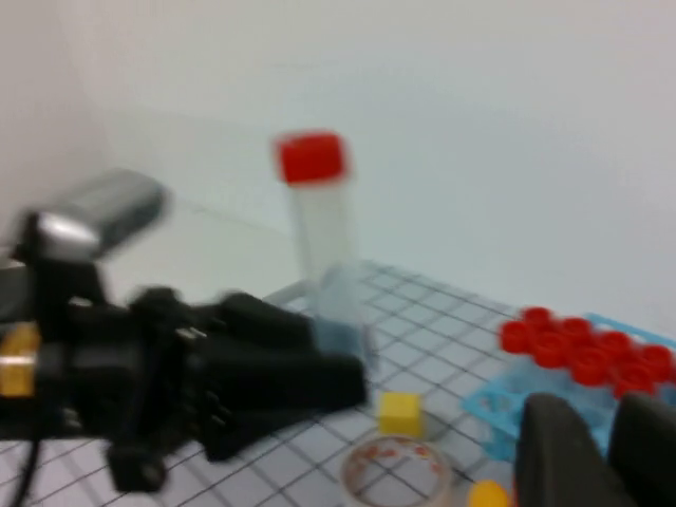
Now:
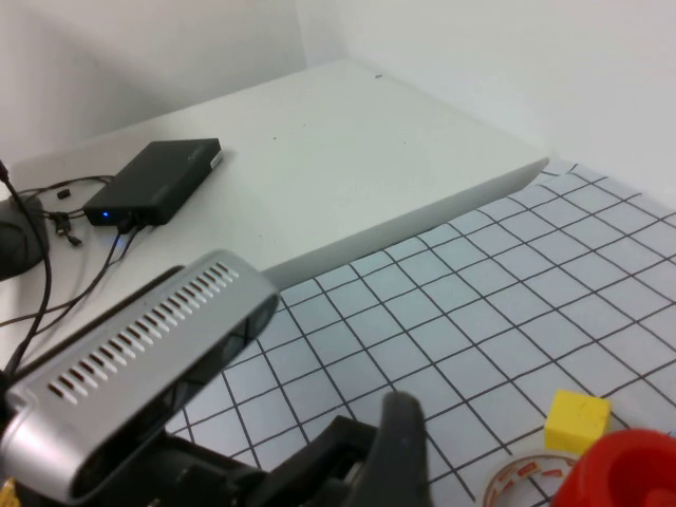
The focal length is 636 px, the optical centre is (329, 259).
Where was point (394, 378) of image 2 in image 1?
hidden
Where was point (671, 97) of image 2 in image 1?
[429, 202]
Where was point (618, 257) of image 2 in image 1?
[412, 317]
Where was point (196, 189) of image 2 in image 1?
hidden
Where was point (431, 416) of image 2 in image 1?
[293, 437]
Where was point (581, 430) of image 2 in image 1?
[403, 414]
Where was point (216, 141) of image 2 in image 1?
hidden
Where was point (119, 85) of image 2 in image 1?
out of view
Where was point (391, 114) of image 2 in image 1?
[222, 237]
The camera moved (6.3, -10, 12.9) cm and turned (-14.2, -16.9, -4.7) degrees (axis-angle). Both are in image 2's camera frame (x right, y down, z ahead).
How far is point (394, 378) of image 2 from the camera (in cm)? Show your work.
Match in image 1: hidden, so can't triangulate
Depth ~ 52.8 cm
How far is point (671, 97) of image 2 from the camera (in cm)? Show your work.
Match in image 1: (429, 202)
Lens distortion: small
With the camera's turn undone = (429, 202) rotated by (14.2, 16.9, 4.7) degrees = (663, 39)
Parallax in y = 39 - 97 = -58 px
Pixels from centre = 39 - 259 = -220 px
Depth = (focal length * move down - pixels from centre * move ahead) / parallax = (636 * (-10) - (-220) * 12.9) / (-58) = (-6360 - (-2838)) / (-58) = -3522 / (-58) = 60.7 cm
